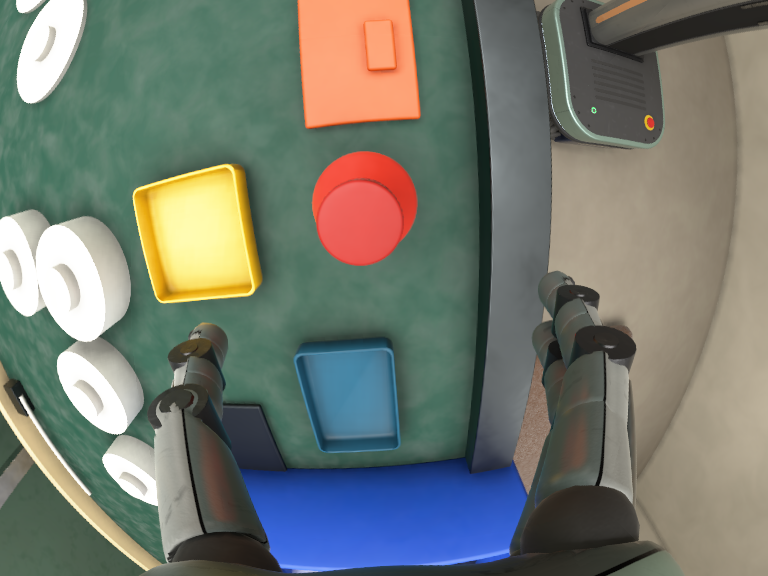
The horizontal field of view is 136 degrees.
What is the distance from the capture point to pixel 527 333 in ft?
0.97

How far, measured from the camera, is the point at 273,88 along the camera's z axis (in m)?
0.24

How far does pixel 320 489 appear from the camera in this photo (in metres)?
0.37

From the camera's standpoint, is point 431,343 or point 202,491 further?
point 431,343

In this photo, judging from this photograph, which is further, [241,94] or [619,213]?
[619,213]

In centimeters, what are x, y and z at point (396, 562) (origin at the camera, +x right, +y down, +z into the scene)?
(1.4, 30.2, 26.5)

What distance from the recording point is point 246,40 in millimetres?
219

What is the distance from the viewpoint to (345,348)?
30.8 cm

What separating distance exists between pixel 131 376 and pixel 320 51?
45.1 cm

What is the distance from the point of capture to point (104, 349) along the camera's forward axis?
31.5 cm

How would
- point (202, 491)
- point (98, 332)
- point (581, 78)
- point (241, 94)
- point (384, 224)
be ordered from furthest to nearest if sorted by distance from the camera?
point (581, 78) > point (98, 332) > point (241, 94) > point (384, 224) > point (202, 491)

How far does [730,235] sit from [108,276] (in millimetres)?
2387

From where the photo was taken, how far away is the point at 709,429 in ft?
3.76

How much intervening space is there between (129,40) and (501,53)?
0.38 metres

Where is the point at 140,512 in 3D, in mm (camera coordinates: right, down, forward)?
(-616, 568, 509)

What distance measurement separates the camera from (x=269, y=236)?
0.29 metres

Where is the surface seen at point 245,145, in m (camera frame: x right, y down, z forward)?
(-0.127, -0.130, 0.258)

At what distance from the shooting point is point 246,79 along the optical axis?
0.23m

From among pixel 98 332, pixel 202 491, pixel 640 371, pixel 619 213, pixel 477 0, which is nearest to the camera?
pixel 202 491

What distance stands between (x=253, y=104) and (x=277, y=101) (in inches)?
0.92

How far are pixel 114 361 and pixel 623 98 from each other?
1.26 meters

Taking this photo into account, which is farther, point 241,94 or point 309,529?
point 309,529

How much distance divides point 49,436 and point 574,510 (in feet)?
3.28
